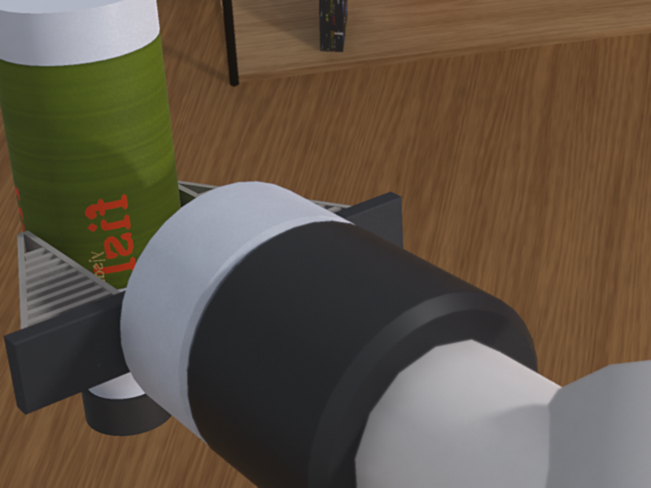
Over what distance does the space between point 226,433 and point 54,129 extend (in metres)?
0.116

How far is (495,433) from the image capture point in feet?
0.890

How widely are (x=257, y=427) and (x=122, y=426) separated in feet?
0.487

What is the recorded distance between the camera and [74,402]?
5.695 feet

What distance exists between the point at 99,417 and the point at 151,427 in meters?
0.017

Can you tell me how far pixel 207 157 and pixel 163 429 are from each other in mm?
469

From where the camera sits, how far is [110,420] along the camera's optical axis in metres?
0.443

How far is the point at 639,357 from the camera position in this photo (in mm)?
1766

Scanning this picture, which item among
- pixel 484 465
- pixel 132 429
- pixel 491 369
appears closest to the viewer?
pixel 484 465

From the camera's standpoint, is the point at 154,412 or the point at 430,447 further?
the point at 154,412

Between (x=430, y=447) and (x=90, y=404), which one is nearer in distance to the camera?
(x=430, y=447)

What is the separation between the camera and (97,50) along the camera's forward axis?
1.242ft

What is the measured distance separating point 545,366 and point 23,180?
4.652ft

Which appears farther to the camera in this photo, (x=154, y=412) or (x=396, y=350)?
(x=154, y=412)

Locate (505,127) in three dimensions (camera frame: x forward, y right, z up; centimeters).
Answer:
(204.1, 26.8, 17.4)

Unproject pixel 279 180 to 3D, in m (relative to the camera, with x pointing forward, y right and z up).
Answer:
(1.977, -0.066, 0.091)

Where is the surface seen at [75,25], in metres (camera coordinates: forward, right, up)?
(0.374, -0.068, 0.060)

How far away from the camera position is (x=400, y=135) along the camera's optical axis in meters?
2.033

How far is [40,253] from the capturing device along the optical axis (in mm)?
398

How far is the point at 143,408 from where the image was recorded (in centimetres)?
44.2

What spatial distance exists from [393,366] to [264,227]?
0.060 metres

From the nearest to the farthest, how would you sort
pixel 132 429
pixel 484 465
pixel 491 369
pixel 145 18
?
pixel 484 465 < pixel 491 369 < pixel 145 18 < pixel 132 429

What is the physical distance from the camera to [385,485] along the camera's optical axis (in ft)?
0.942
